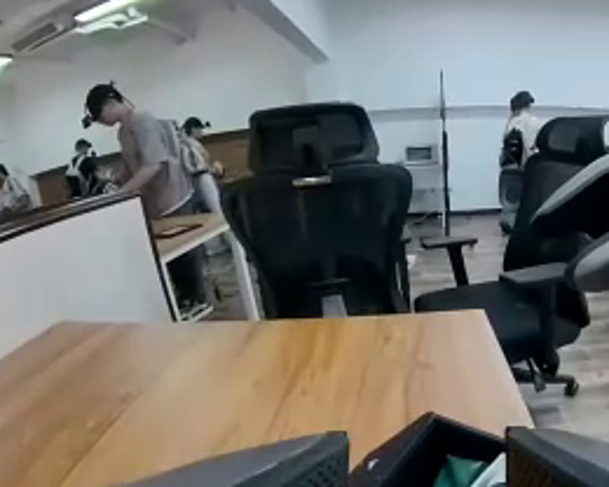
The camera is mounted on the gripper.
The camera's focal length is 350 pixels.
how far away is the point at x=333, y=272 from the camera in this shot 1.06 meters
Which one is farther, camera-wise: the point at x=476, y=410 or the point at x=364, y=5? the point at x=364, y=5
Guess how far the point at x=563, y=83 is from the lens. 3.34 meters
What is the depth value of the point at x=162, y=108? 4.95 meters
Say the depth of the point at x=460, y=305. 1.19 meters
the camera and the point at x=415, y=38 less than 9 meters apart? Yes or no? yes
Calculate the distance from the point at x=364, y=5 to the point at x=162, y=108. 3.01 meters
